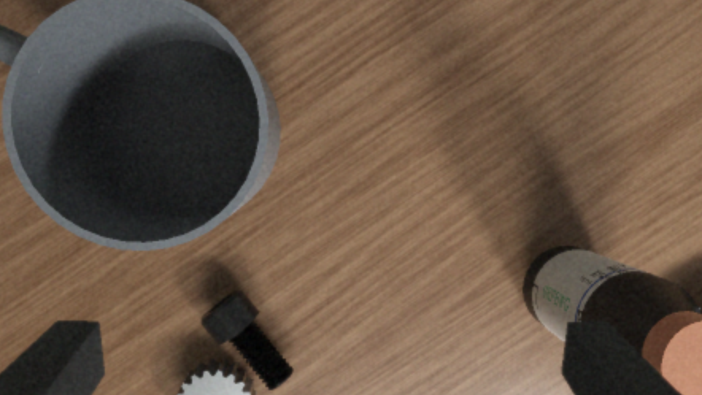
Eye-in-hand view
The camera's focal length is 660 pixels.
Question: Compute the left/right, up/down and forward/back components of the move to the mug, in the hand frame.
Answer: 9.6 centimeters to the left / 1.4 centimeters up / 19.9 centimeters forward

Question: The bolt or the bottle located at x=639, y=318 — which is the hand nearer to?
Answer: the bottle

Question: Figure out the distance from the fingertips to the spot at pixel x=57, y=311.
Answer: 24.2 centimeters

